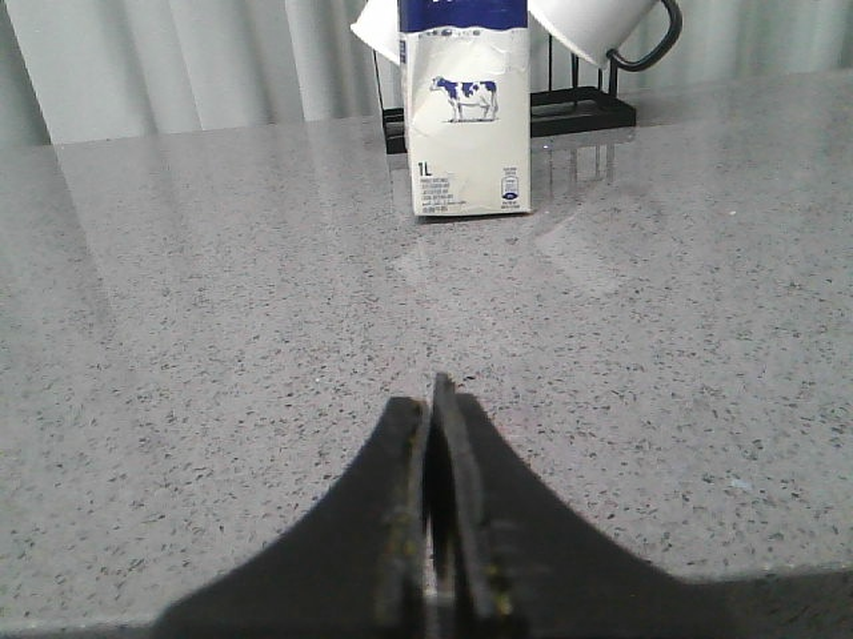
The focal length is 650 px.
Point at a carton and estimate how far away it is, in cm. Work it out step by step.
Position in the image: (463, 47)
Edge pixels: (404, 108), (528, 106)
Span in the image = sqrt((528 - 404)**2 + (108 - 106)**2) = 124 px
Real span ~ 7.3 cm
Depth = focal length * real span / span in the image = 650 * 7.3 / 124 = 38.3 cm
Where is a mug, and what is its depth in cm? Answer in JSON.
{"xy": [591, 27], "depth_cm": 53.3}
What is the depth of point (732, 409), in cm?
23.0
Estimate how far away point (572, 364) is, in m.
0.263
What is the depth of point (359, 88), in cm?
75.5
